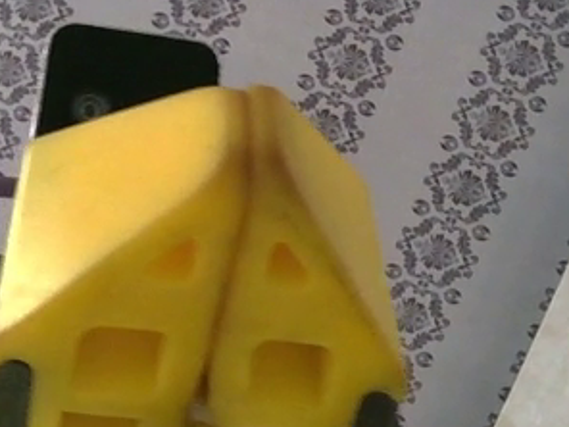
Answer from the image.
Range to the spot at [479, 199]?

66.7 centimeters

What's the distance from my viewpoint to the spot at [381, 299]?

9.5 centimeters

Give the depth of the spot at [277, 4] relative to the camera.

64.2 centimeters

